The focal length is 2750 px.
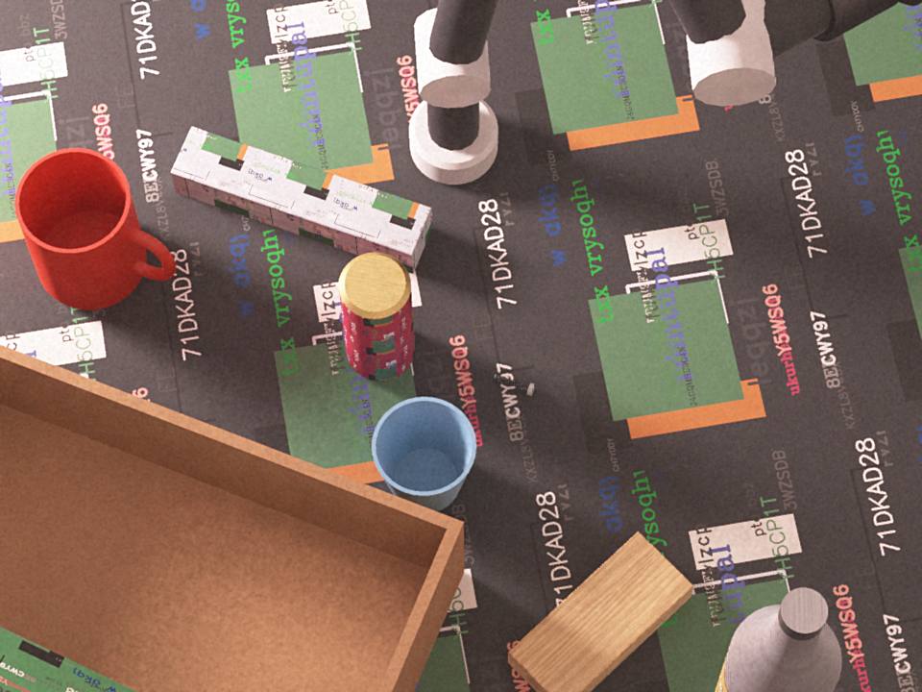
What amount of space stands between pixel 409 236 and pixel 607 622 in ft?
1.115

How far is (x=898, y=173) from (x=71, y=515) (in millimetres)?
703

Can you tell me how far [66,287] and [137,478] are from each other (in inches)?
6.17

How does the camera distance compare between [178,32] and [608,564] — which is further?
[178,32]

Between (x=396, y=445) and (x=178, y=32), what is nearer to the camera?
(x=396, y=445)

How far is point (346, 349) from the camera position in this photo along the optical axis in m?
2.113

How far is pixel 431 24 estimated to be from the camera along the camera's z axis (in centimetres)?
204.0

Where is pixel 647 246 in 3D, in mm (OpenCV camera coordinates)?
(147, -78, 2164)

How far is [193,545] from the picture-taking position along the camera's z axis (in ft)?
6.794

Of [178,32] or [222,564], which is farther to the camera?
[178,32]

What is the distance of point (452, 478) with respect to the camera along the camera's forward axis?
2089mm

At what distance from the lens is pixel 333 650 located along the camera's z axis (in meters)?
2.040

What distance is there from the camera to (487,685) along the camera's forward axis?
2032mm

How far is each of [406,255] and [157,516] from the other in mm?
278

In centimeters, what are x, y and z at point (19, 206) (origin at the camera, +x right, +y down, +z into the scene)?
(-33.1, -10.5, 206.2)

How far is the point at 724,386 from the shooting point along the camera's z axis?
211.9cm

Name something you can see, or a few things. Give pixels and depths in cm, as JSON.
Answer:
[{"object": "mug", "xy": [82, 216], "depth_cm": 217.1}, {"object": "bottle", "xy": [784, 649], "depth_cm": 177.8}]

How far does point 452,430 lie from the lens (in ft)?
6.748
